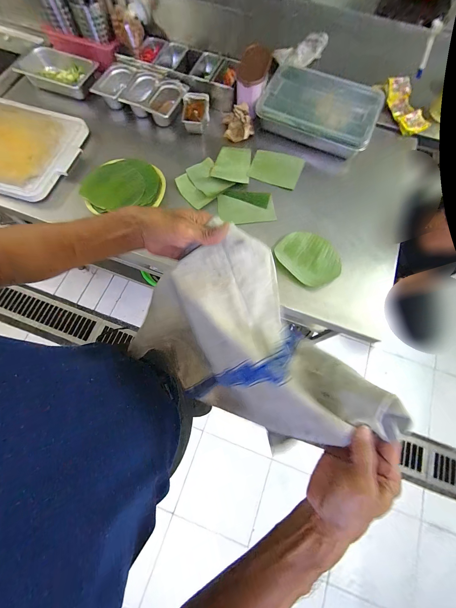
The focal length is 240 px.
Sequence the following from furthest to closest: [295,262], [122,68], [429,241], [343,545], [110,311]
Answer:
1. [110,311]
2. [122,68]
3. [429,241]
4. [295,262]
5. [343,545]

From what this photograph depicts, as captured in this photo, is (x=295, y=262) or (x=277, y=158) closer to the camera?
(x=295, y=262)

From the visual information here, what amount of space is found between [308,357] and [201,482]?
1341mm

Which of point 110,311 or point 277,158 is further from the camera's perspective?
point 110,311

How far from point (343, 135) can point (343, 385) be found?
87.3 centimetres

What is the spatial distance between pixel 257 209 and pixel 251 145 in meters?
0.297

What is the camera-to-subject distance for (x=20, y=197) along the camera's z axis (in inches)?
30.25

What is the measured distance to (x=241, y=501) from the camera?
1222 mm

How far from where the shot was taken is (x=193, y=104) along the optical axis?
0.849 m

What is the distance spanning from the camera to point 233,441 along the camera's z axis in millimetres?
1360

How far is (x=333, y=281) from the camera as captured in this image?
2.287 feet

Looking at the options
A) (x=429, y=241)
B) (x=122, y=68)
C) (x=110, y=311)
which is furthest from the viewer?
(x=110, y=311)

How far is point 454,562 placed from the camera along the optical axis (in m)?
1.239

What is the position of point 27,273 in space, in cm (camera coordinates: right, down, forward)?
(-28.7, -4.4, 34.0)

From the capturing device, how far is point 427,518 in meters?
1.381

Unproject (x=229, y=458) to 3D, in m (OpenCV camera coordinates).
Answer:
(0.007, 0.875, 1.340)

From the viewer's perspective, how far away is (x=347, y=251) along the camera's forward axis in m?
0.753

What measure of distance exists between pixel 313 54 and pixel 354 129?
0.510m

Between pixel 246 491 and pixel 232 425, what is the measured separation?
1.040 ft

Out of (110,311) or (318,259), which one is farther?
(110,311)

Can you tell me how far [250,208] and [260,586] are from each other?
80.3 cm

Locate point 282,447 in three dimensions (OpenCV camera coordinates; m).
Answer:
(0.311, 0.813, 1.348)

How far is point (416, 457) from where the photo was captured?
1397 mm
